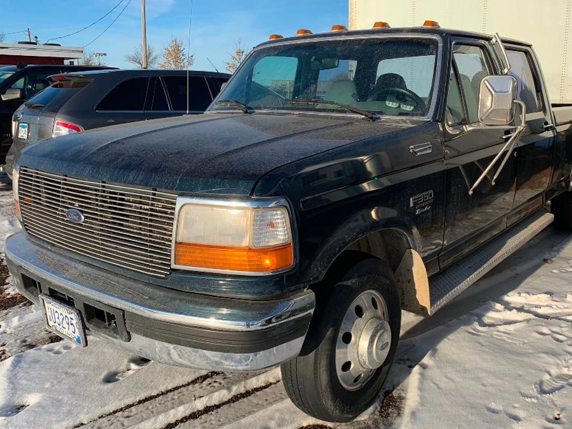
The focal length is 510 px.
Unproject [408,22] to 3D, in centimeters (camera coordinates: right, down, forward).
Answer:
(213, -335, 876)

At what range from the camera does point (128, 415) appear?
9.00ft

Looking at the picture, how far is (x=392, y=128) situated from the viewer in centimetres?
285

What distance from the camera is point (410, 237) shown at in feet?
9.13

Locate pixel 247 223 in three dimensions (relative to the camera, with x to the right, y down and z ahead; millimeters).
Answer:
(-152, 34, 2051)

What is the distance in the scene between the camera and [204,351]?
83.5 inches

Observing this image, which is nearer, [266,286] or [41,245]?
[266,286]

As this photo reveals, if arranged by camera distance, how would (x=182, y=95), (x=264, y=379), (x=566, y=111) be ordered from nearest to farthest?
(x=264, y=379) → (x=566, y=111) → (x=182, y=95)

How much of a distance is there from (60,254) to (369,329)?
1.65 m

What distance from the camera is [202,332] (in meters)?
2.09

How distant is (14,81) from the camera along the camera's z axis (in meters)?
8.59

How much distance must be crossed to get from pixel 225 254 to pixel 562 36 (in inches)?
300

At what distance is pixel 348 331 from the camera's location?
2.51 meters

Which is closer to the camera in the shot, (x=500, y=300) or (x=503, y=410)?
(x=503, y=410)

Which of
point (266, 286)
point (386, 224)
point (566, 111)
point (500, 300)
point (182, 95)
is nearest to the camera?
point (266, 286)

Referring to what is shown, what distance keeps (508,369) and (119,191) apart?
2.43 metres

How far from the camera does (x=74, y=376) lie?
10.2 ft

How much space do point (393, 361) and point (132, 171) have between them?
6.20 ft

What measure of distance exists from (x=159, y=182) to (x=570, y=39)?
7.64 meters

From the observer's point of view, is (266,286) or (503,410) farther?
(503,410)

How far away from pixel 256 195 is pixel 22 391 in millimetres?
1961

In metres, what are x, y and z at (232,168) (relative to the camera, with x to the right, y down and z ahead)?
(-0.23, -0.20, 2.18)

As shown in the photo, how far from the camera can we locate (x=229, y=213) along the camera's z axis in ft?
6.82
